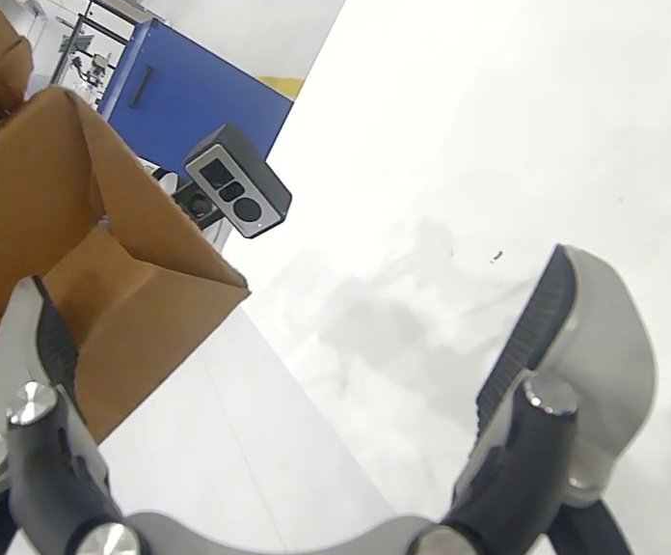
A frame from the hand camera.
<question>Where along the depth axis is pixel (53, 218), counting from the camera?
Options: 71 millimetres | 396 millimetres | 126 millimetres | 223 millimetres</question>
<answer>126 millimetres</answer>
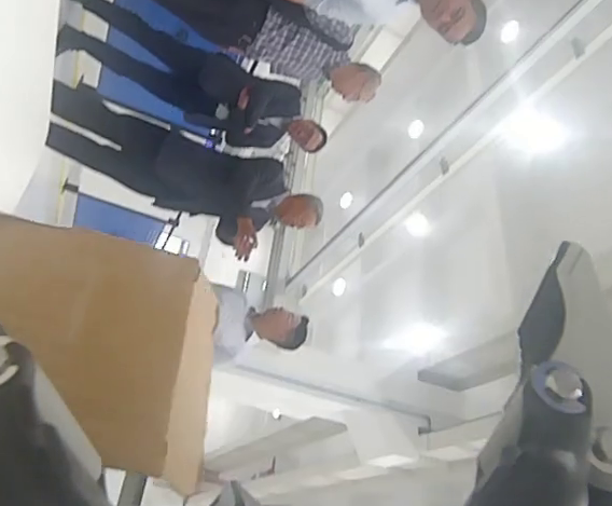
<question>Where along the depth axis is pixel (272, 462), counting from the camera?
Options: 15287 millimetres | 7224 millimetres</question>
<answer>7224 millimetres</answer>
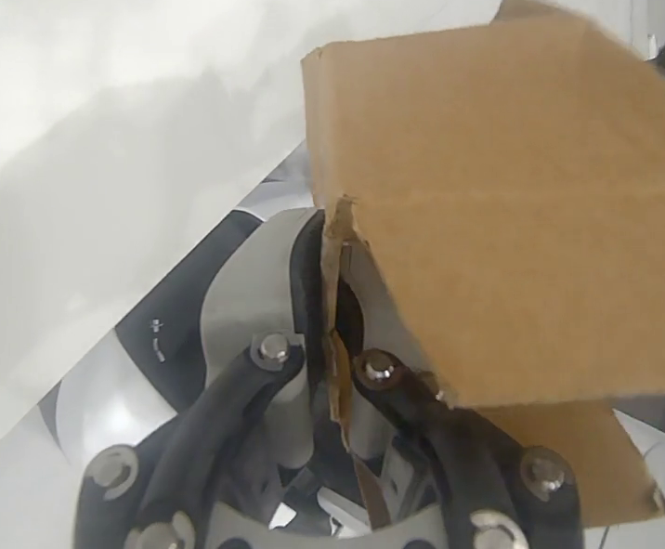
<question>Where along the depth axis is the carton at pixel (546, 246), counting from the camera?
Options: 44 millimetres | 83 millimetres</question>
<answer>83 millimetres</answer>
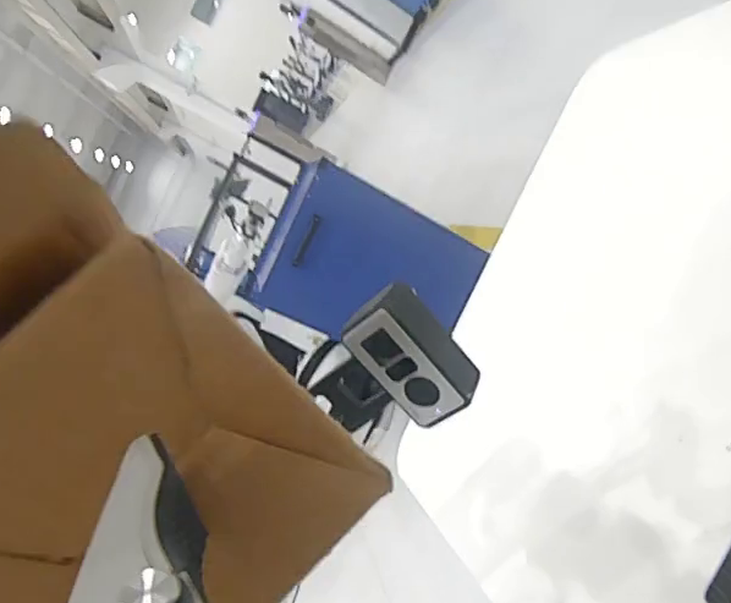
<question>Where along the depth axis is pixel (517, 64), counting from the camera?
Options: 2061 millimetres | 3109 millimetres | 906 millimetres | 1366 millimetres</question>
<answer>3109 millimetres</answer>
